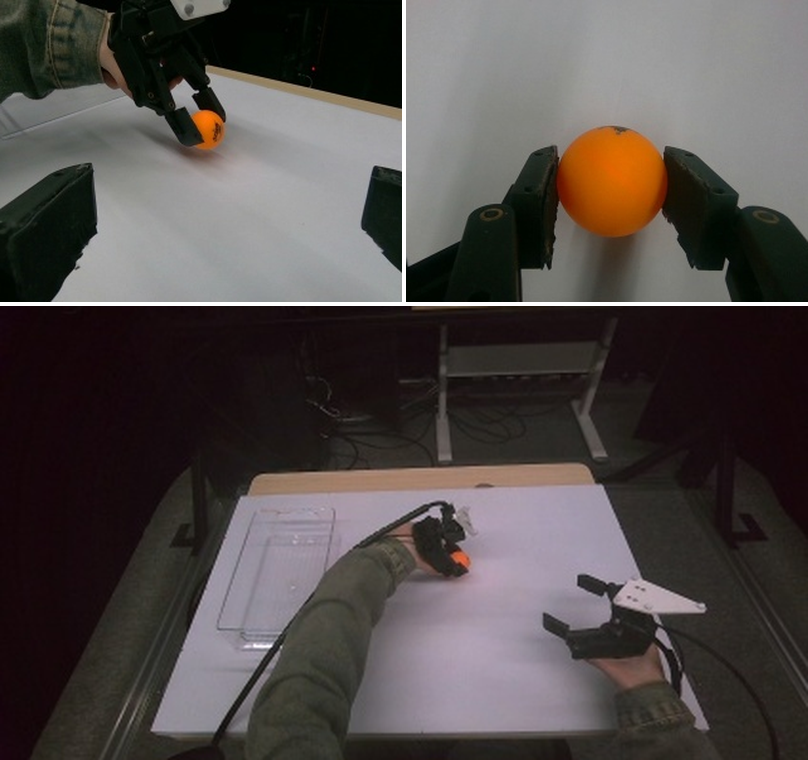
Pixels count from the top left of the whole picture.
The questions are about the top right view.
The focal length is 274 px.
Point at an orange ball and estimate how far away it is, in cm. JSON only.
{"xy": [611, 181], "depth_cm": 7.7}
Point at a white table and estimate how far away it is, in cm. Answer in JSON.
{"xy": [446, 76], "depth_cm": 16.6}
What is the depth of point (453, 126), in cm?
15.9
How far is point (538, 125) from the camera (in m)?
0.153
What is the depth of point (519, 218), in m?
0.071
